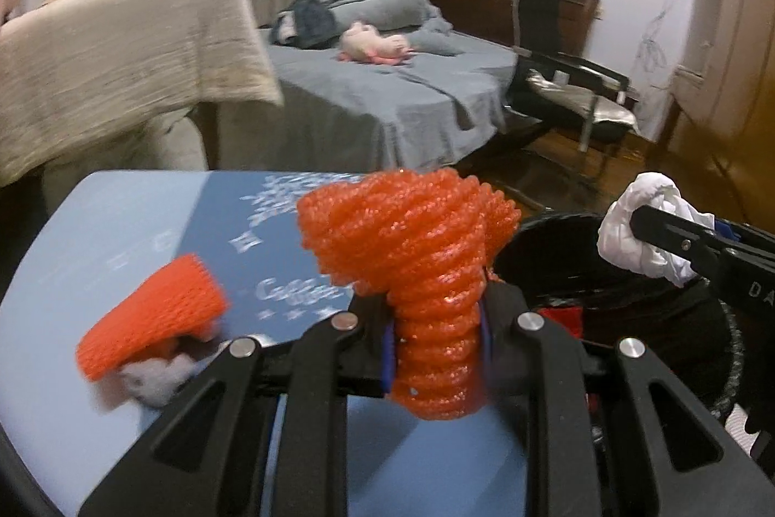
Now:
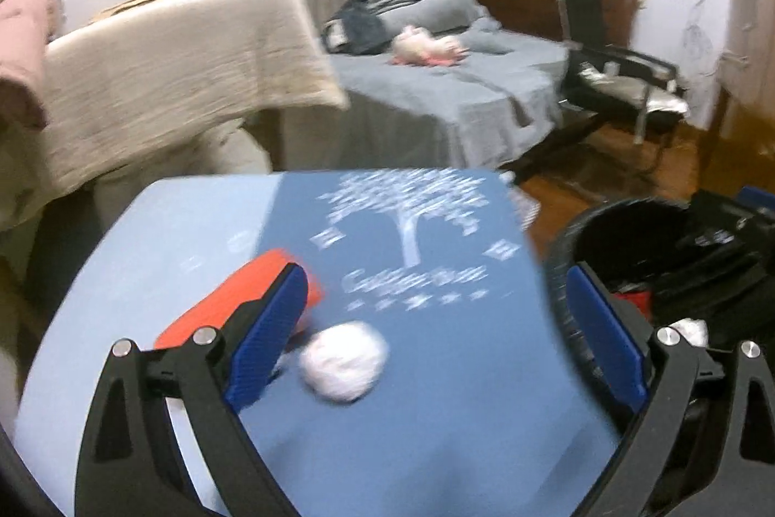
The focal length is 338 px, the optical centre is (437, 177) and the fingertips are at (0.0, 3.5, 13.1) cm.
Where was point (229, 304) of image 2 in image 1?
[144, 308]
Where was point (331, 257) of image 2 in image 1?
[245, 263]
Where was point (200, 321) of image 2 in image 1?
[119, 323]
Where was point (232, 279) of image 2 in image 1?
[151, 280]
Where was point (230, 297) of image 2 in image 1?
[146, 301]
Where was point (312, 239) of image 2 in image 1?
[231, 242]
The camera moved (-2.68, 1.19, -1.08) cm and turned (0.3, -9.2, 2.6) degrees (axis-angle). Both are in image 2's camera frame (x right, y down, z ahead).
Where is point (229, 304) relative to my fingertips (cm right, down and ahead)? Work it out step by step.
Match in image 1: (144, 308)
Lens distortion: too large to triangulate
Depth by eye: about 19.7 cm
Right of the camera: about -14.9 cm
Down from the camera: about 9.2 cm
Offset = (right, down, depth) - fingertips = (-14.9, 9.2, 19.7) - (0.0, 3.5, 13.1) = (-14.9, 5.7, 6.6) cm
Would the fingertips close on that exact spot? no
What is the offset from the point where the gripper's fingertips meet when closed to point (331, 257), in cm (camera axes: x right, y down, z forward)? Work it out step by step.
Match in image 1: (245, 263)
Lens distortion: too large to triangulate
Depth by eye: about 32.6 cm
Right of the camera: about -10.8 cm
Down from the camera: about 8.1 cm
Offset = (right, down, depth) - fingertips = (-10.8, 8.1, 32.6) - (0.0, 3.5, 13.1) = (-10.8, 4.6, 19.5) cm
Would the fingertips close on that exact spot? no
